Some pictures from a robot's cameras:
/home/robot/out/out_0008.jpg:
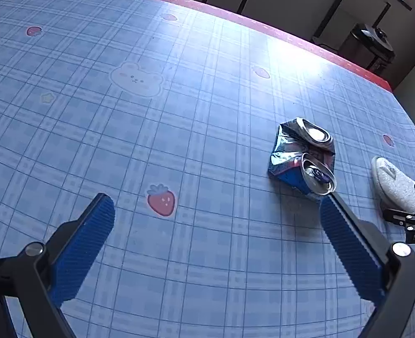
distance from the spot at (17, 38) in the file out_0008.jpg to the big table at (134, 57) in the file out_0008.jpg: 0.186 m.
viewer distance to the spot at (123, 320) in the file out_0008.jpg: 0.165 m.
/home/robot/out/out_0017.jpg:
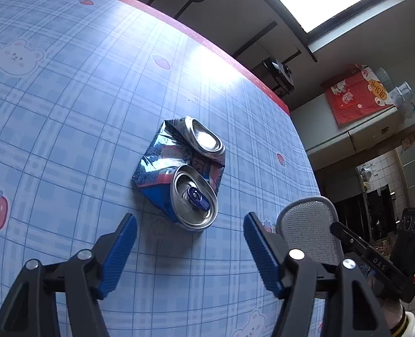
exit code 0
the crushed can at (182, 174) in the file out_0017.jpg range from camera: 0.155 m.
